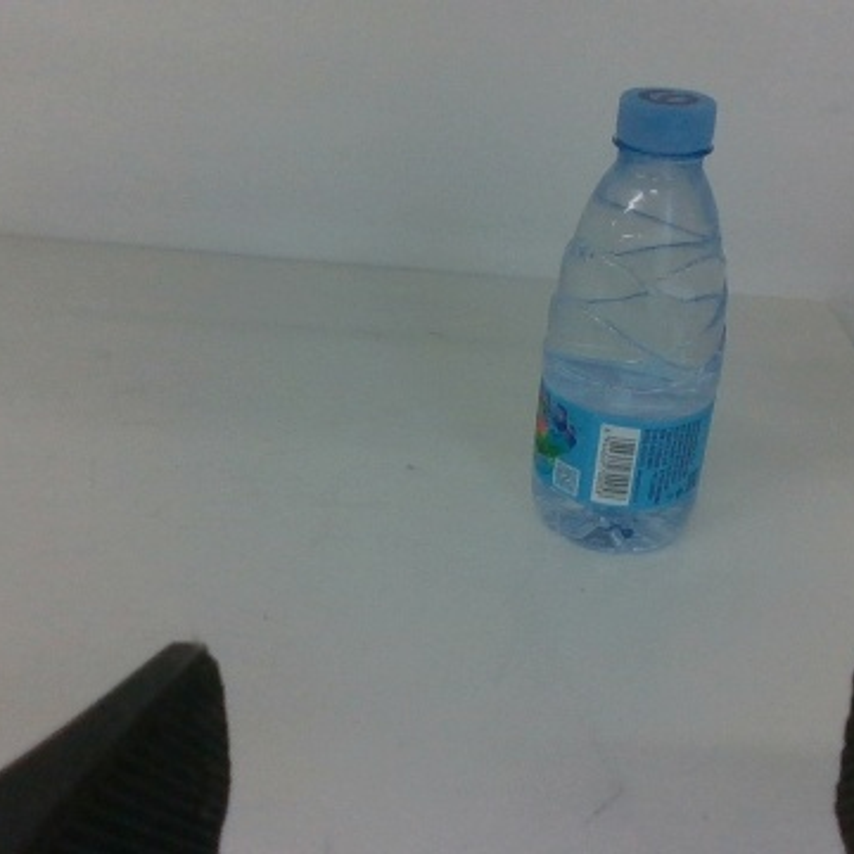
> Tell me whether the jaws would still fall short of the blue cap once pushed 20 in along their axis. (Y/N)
N
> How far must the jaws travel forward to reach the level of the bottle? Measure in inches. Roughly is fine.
10 in
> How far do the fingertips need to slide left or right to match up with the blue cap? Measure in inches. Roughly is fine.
2 in to the right
